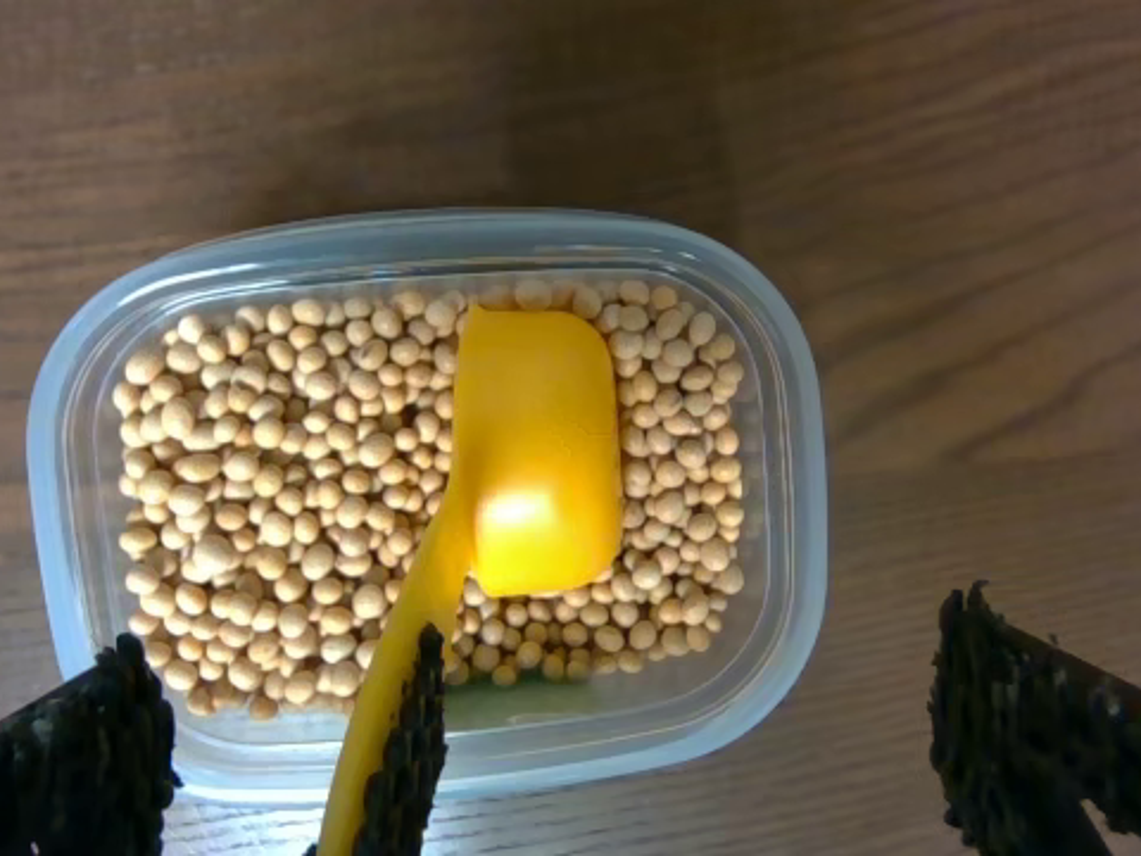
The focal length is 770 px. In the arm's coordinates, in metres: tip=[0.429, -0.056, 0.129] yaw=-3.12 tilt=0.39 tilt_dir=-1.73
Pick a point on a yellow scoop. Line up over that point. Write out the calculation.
Yellow scoop: at (526, 519)
Spot straight below the gripper: (506, 582)
Offset right in the picture ≈ 0.004 m
Offset up in the picture ≈ 0.014 m
Picture right, in the arm's axes = (cos(yaw), sin(yaw)) = (cos(-3.12), sin(-3.12)) = (-1.000, -0.022)
Picture up, in the arm's axes = (-sin(yaw), cos(yaw)) = (0.022, -1.000)
Move = offset right × picture right + offset up × picture up = 0.004 × (-1.000, -0.022) + 0.014 × (0.022, -1.000) = (-0.004, -0.014) m
Goal = tip + move = (0.429, -0.056) + (-0.004, -0.014) = (0.425, -0.070) m
Length of the move = √((-0.004)² + (-0.014)²) = 0.015 m
Lined up before the move (within 0.02 m)? 0.015 < 0.02, so yes
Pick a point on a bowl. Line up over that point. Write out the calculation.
Bowl: at (543, 735)
Spot straight below the gripper: (506, 582)
Offset right in the picture ≈ 0.008 m
Offset up in the picture ≈ -0.035 m
Picture right, in the arm's axes = (cos(yaw), sin(yaw)) = (cos(-3.12), sin(-3.12)) = (-1.000, -0.022)
Picture up, in the arm's axes = (-sin(yaw), cos(yaw)) = (0.022, -1.000)
Move = offset right × picture right + offset up × picture up = 0.008 × (-1.000, -0.022) + (-0.035) × (0.022, -1.000) = (-0.009, 0.035) m
Goal = tip + move = (0.429, -0.056) + (-0.009, 0.035) = (0.420, -0.021) m
Length of the move = √((-0.009)² + 0.035²) = 0.036 m
Lined up before the move (within 0.02 m)? 0.036 ≥ 0.02, so no
